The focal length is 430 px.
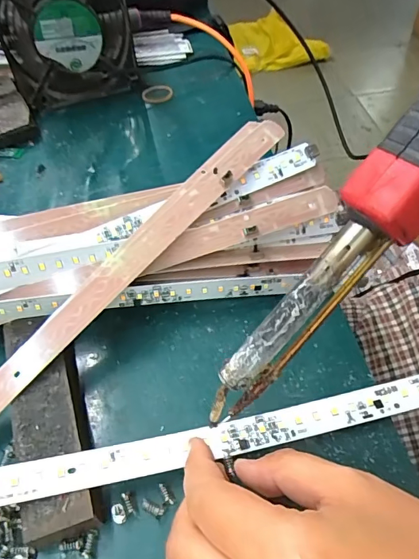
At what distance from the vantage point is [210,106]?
458 mm

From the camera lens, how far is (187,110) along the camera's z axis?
1.493ft

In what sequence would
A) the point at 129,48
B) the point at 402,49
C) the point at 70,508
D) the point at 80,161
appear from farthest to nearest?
the point at 402,49 → the point at 129,48 → the point at 80,161 → the point at 70,508

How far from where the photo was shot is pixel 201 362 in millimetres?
255

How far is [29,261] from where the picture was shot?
254 millimetres

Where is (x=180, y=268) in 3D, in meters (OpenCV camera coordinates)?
(-0.019, -0.006, 0.269)

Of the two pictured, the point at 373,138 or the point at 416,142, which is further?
the point at 373,138

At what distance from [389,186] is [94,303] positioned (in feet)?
0.528

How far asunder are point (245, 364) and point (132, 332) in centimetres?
10.9

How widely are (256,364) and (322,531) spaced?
0.221 ft

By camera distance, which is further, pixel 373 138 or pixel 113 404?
pixel 373 138

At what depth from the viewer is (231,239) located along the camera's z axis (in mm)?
271

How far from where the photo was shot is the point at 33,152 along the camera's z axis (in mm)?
411

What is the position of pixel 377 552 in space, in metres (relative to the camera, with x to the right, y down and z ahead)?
(0.051, 0.084, 0.127)

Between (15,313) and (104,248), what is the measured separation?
0.065 metres

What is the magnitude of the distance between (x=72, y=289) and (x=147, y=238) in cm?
5.6

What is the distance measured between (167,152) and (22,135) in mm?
141

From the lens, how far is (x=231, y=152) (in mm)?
288

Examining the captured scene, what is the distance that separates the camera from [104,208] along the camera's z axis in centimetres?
28.7

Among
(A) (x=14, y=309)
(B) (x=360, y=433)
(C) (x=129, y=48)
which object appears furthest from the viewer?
(C) (x=129, y=48)

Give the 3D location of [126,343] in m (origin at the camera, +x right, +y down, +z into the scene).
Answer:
(-0.052, 0.040, 0.265)

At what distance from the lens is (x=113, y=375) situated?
251 millimetres

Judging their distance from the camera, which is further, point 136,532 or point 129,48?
point 129,48
